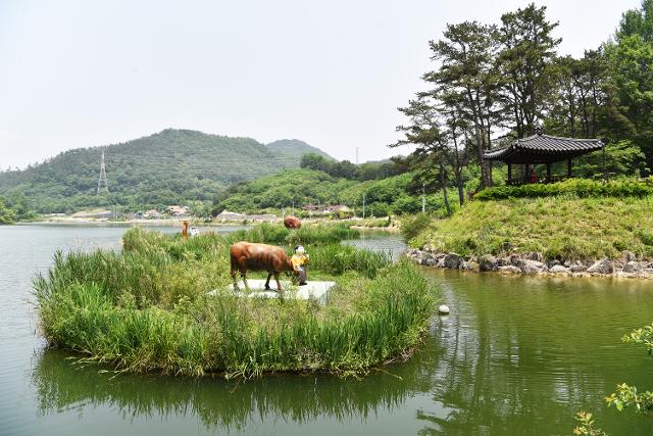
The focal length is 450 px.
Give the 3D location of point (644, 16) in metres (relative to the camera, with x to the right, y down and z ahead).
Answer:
(32.48, -20.54, 46.09)

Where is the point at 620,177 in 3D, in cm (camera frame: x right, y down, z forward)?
(2004, -278, 3070)

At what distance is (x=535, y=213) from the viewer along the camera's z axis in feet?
70.6

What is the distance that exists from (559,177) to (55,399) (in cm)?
2610

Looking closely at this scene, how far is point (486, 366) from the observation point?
27.0ft

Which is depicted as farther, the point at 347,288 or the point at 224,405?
the point at 347,288

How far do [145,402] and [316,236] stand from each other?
21.5 meters

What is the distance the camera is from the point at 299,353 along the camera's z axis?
24.5ft

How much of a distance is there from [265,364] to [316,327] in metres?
1.04

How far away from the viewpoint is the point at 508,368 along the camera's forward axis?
812cm

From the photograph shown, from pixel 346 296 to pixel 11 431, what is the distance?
6637 mm

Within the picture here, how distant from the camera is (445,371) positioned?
8023mm

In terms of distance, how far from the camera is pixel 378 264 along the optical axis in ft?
49.4

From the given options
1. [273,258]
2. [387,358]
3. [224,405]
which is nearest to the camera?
[224,405]

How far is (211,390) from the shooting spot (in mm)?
7055

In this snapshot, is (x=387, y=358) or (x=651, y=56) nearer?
(x=387, y=358)

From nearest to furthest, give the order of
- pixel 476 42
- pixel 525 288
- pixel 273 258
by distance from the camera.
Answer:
1. pixel 273 258
2. pixel 525 288
3. pixel 476 42

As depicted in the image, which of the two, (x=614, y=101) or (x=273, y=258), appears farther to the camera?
(x=614, y=101)

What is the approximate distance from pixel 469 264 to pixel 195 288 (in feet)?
44.1

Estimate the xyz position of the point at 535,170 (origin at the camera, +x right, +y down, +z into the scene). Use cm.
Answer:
(1794, -412, 3878)

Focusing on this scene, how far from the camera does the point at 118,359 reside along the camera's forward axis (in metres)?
8.12

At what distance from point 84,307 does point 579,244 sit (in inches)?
710

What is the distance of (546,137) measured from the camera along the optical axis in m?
24.3
